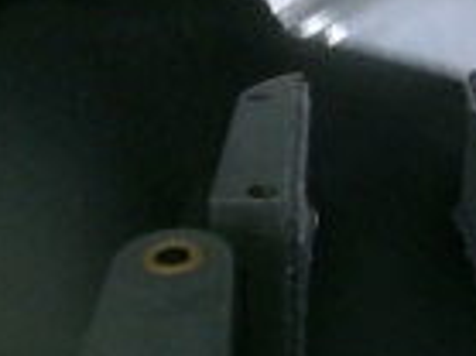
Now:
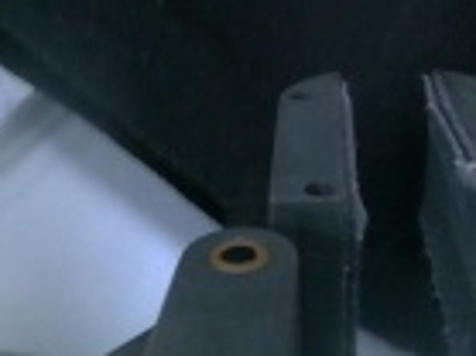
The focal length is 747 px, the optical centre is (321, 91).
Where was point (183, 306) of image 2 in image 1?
on the gripper
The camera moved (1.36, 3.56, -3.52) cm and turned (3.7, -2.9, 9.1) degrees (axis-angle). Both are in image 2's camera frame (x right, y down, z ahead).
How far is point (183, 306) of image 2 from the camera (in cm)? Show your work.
In image 1: it moves with the camera, so can't triangulate
Estimated depth ≈ 6.2 cm
